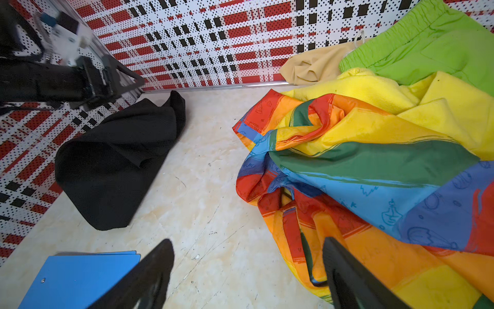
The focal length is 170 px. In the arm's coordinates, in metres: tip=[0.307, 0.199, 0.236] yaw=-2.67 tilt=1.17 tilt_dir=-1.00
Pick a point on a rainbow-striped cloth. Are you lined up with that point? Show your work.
Rainbow-striped cloth: at (347, 173)
Spot straight below the gripper: (283, 283)
Error right in the picture ≈ 0.091 m
Error up in the picture ≈ 0.078 m
Picture right, in the arm's axes = (cos(yaw), sin(yaw)) = (cos(-2.67), sin(-2.67)) = (-0.891, -0.454)
Picture up, in the arm's axes = (-sin(yaw), cos(yaw)) = (0.454, -0.891)
Move = error right * picture right + error up * picture up = 0.091 * (-0.891, -0.454) + 0.078 * (0.454, -0.891) = (-0.046, -0.111) m
Target = tip + move = (0.307, 0.199) + (-0.046, -0.111) = (0.261, 0.088) m
Length of the move = sqrt((-0.046)^2 + (-0.111)^2) = 0.120 m
Lined up (within 0.02 m)? 0.120 >= 0.02, so no
